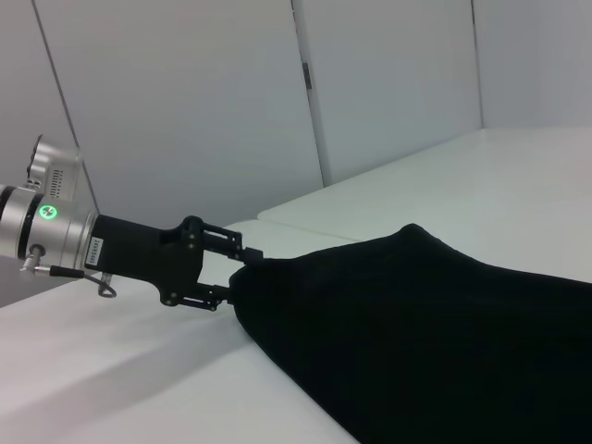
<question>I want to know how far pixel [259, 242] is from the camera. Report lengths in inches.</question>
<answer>The depth is 28.9 in.</answer>
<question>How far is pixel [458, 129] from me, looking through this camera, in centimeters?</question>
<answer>It's 115.8 cm away.</answer>
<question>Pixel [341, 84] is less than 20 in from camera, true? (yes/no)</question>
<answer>no</answer>
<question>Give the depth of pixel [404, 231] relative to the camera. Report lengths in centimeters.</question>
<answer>Approximately 66.2 cm.</answer>
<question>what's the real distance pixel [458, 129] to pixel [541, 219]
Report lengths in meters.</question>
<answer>Just about 0.577 m.</answer>
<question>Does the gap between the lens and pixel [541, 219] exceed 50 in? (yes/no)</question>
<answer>no</answer>
